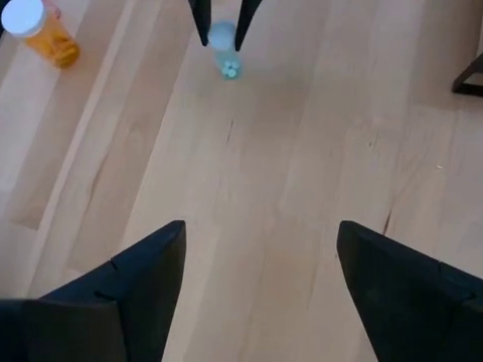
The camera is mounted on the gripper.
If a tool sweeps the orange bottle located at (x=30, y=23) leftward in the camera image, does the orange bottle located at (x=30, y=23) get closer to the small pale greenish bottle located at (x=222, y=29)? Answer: no
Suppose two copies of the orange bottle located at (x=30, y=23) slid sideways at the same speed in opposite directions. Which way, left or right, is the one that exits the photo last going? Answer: right
